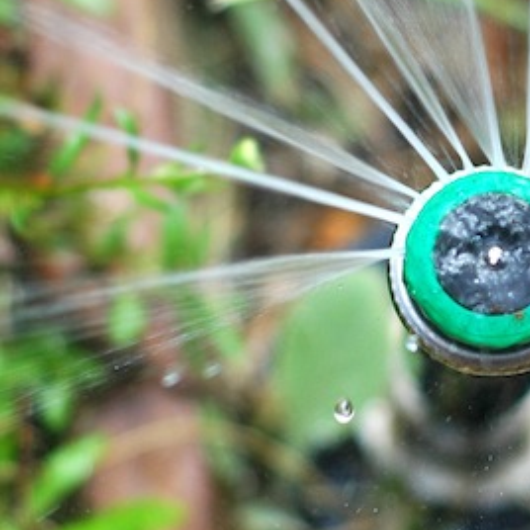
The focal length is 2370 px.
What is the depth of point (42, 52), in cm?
39.6
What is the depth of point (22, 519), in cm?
35.5
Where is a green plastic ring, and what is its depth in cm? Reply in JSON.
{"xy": [455, 311], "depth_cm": 24.8}
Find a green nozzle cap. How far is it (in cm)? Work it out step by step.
Position in the image: (493, 260)
Endpoints: (467, 173), (519, 345)
Size in the image = √((519 - 467)² + (345 - 173)²) = 180 px
Real size ≈ 1.9 cm
Distance = focal length · real size / size in the image = 2370 · 1.9 / 180 = 25.0 cm
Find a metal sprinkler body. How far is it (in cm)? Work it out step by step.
Position in the image: (483, 341)
Endpoints: (467, 503), (499, 171)
Size in the image = √((499 - 467)² + (503 - 171)²) = 334 px
Real size ≈ 3.6 cm
Distance = focal length · real size / size in the image = 2370 · 3.6 / 334 = 25.5 cm
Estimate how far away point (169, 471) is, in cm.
38.6
